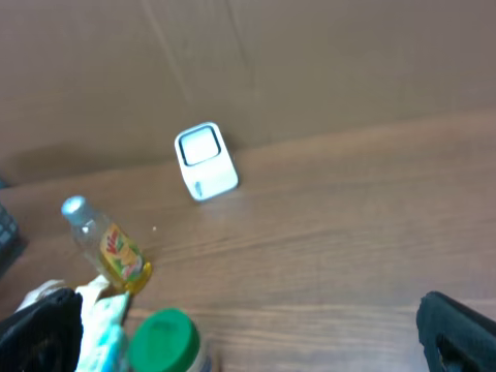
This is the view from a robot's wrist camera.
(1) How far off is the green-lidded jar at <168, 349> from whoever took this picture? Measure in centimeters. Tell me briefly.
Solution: Close to 31.4 cm.
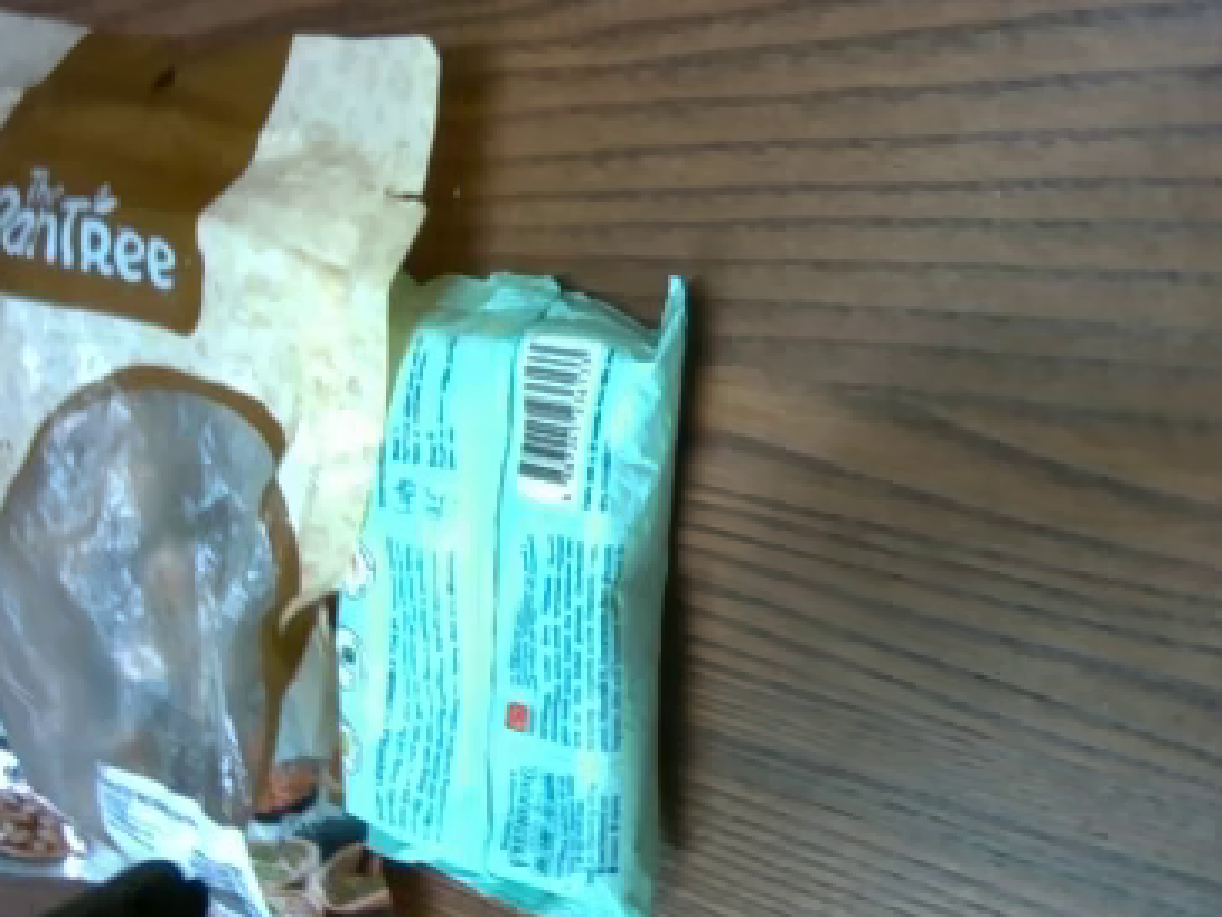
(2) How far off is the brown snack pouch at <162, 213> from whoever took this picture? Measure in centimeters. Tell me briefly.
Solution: Close to 20.7 cm.
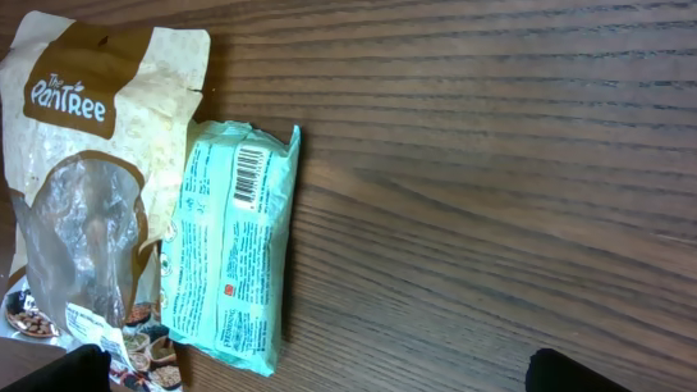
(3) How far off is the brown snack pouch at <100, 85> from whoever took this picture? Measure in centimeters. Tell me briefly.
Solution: Close to 21.0 cm.
